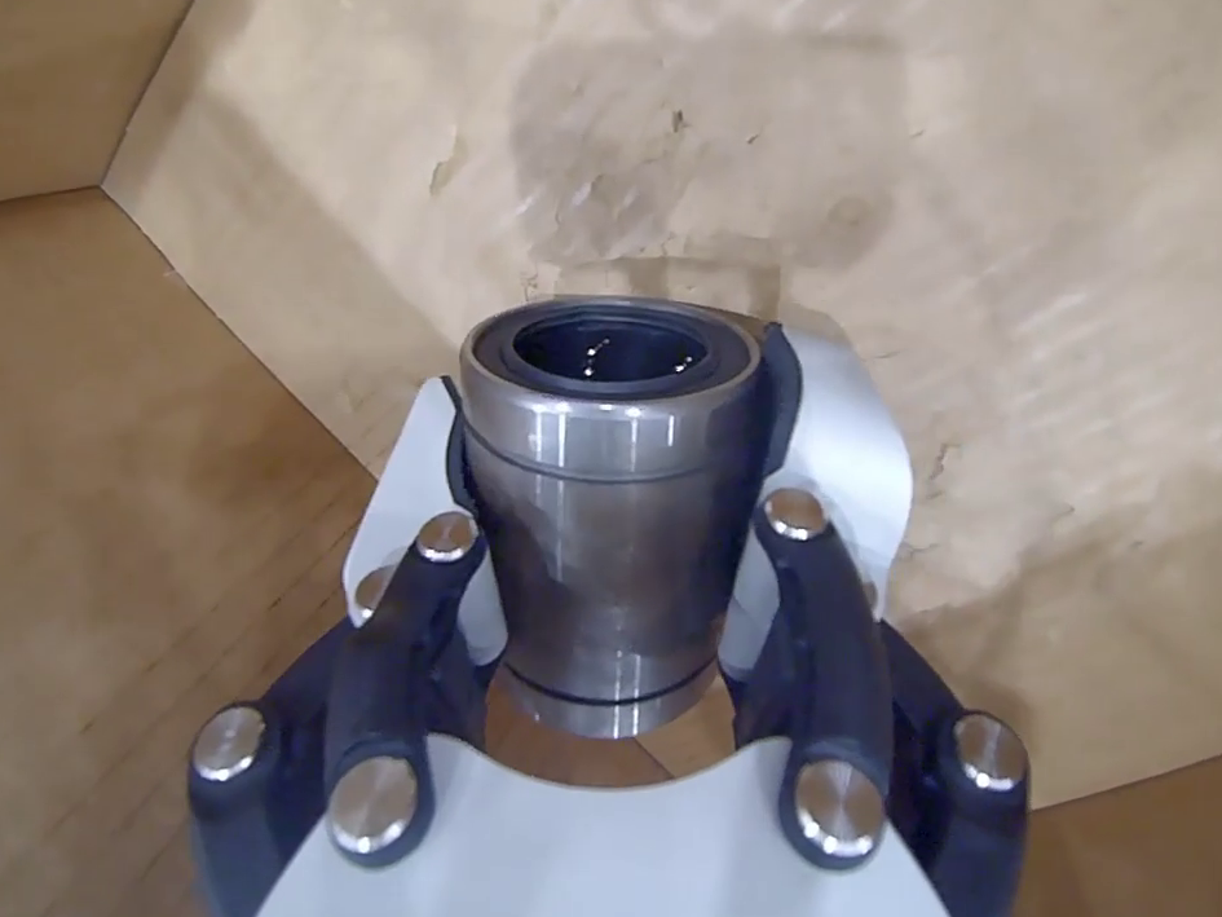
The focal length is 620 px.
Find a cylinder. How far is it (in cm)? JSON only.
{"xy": [612, 420], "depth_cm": 8.5}
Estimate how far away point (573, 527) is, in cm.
9.2
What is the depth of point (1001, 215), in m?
0.104
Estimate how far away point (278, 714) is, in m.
0.073
